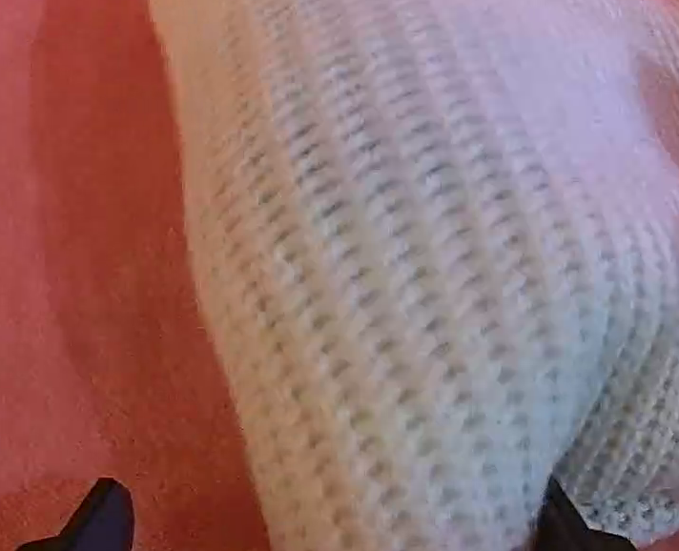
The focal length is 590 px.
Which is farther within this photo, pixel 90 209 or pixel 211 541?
pixel 90 209

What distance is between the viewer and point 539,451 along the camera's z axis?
0.09 metres

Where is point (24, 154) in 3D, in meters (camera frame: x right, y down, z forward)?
(-0.099, -0.041, 0.164)

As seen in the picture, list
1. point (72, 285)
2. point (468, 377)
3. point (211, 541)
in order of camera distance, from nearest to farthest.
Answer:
point (468, 377)
point (211, 541)
point (72, 285)

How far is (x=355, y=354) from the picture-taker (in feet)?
0.30

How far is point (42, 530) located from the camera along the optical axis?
0.349 feet

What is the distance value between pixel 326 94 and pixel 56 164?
103 millimetres

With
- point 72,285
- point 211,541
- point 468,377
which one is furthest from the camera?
point 72,285

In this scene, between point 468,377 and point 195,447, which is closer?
point 468,377

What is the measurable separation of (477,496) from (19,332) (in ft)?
0.38

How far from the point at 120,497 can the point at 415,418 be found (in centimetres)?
5.6

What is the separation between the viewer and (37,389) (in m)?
0.12

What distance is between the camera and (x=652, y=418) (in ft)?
0.34

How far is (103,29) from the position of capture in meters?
0.21

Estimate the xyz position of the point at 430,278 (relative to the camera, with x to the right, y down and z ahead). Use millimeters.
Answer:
(14, 0, 92)

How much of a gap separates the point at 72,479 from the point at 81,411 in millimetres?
17

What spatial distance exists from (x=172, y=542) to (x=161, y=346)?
0.159ft

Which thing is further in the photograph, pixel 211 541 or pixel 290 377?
pixel 211 541

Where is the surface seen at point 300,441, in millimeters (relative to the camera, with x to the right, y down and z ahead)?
(-6, 26, 90)

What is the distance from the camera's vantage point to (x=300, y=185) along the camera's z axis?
0.332 ft

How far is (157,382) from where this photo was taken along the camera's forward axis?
0.440 ft

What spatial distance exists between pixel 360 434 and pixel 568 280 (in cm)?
4.2

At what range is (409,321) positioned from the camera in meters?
0.09
